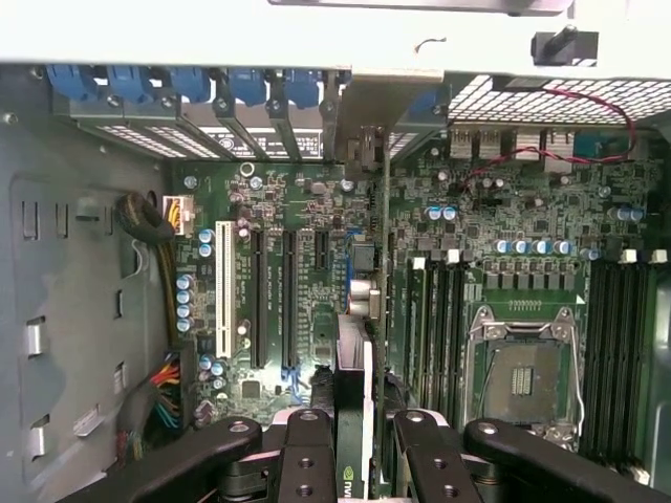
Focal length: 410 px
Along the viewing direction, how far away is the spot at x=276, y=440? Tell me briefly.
About 10.2 centimeters from the camera.
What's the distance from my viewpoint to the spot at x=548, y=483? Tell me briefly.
Its depth is about 8.4 centimeters.
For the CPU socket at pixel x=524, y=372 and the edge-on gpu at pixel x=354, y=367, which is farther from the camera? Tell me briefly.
It's the CPU socket.
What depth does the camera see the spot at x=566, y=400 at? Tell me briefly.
27.8 centimeters or so.
